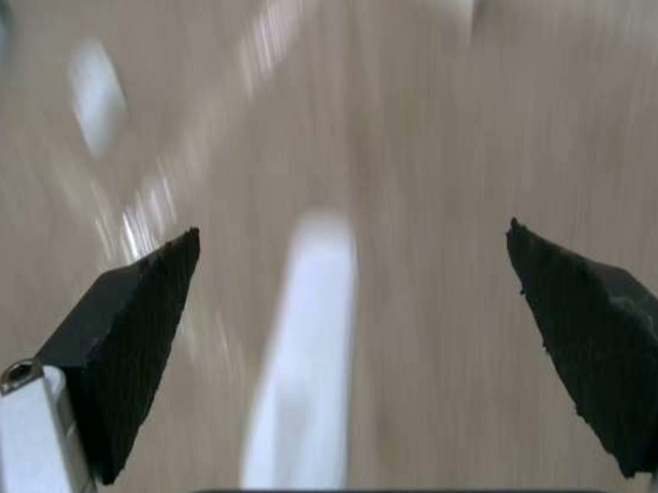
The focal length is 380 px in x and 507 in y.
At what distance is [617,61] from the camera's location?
41.0 cm

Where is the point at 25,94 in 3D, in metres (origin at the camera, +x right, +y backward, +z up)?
(-0.524, -0.645, 0.198)

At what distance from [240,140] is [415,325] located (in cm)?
29.0

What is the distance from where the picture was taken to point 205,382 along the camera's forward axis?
0.434 m

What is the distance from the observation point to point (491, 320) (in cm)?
37.6

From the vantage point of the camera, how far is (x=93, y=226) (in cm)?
53.4

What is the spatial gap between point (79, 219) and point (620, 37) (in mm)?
707

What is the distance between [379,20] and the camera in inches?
19.68

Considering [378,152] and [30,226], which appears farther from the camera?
[30,226]

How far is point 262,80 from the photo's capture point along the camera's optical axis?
52.3 centimetres

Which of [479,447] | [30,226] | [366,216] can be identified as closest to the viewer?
[479,447]

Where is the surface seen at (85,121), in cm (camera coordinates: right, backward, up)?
(-38.4, -59.1, 14.8)

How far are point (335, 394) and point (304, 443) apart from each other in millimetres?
47

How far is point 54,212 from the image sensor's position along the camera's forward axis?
55.9 centimetres

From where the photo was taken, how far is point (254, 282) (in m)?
0.450

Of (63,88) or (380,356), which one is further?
(63,88)

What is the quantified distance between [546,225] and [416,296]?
0.465 feet

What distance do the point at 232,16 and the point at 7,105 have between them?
0.428 meters

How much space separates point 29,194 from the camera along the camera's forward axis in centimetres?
58.2

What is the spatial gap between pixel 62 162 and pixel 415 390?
577 millimetres

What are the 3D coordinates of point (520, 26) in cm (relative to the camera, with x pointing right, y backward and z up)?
(22.8, -44.9, 19.6)

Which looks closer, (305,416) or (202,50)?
(305,416)

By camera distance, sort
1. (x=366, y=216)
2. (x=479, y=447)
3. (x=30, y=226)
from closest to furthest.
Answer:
(x=479, y=447), (x=366, y=216), (x=30, y=226)
